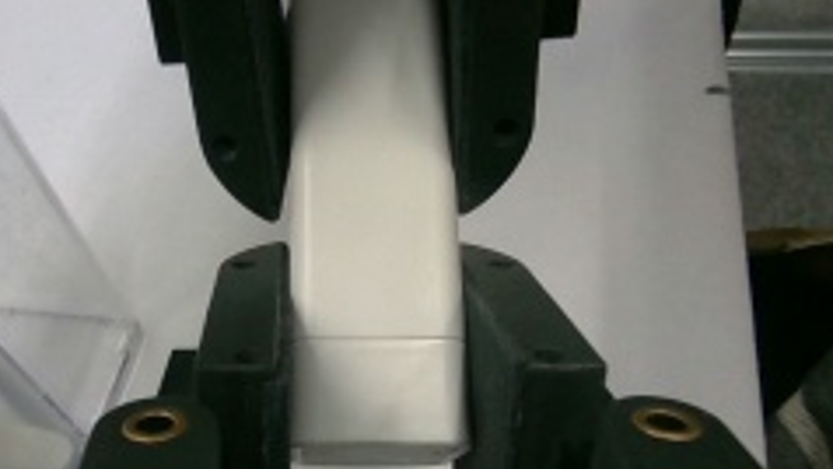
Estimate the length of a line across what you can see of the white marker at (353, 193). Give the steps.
Actual span ≈ 1.8 cm
Opposite edges: (284, 196), (452, 191)
Span in the image = √((452 − 284)² + (196 − 191)²) = 168 px
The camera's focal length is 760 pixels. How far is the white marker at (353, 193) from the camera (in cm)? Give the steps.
Distance = focal length × actual span / span in the image = 760 × 1.8 / 168 = 8.1 cm
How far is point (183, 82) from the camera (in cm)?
28.7
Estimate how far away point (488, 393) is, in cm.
7.2
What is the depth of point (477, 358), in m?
0.075
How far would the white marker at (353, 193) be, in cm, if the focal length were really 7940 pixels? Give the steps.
Distance = focal length × actual span / span in the image = 7940 × 1.8 / 168 = 85.1 cm
